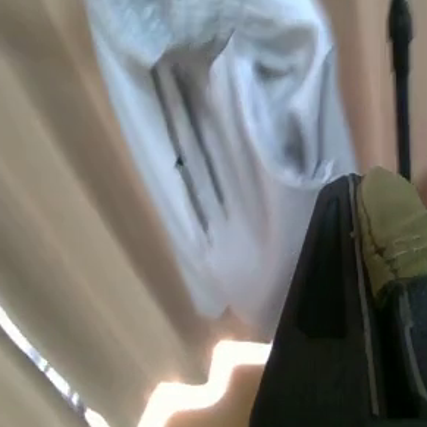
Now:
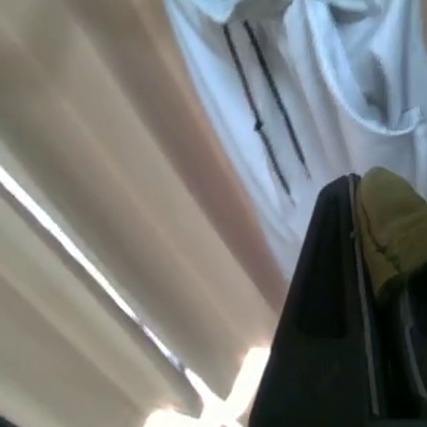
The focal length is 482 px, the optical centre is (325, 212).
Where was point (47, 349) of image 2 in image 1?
out of view
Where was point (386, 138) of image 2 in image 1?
[300, 191]
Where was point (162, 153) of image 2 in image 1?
[75, 180]
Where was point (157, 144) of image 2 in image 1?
[71, 171]
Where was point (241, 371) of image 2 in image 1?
[146, 410]
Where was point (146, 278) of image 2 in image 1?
[47, 309]
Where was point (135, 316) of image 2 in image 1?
[29, 348]
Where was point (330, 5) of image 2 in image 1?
[255, 64]
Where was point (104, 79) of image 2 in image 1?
[19, 103]
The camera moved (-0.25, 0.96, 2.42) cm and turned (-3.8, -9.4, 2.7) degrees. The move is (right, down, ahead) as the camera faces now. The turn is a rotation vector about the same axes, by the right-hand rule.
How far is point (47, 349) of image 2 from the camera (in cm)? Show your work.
In image 1: out of view, so can't triangulate
Depth ≈ 81.0 cm
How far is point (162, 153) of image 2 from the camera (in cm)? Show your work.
In image 1: (75, 180)
Lens distortion: small
With the camera's turn undone = (75, 180) rotated by (3.8, 9.4, -2.7) degrees = (165, 160)
Disparity in y = 160 - 153 = 7 px, too small to triangulate
Depth ≈ 73.1 cm
